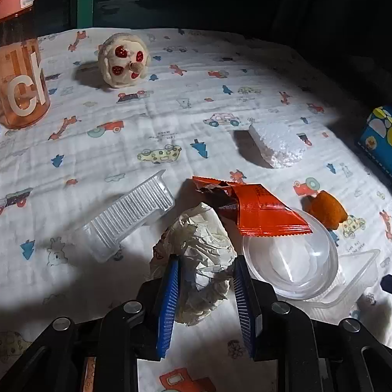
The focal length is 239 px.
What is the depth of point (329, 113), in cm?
41.1
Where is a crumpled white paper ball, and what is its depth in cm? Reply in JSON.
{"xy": [201, 254], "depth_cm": 11.3}
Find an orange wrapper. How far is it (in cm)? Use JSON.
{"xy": [255, 209], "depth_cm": 16.3}
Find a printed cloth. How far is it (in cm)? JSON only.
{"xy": [112, 137], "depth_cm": 25.9}
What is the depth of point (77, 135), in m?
0.25
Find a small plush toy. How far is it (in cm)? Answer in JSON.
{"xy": [124, 59], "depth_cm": 28.0}
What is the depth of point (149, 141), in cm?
26.7
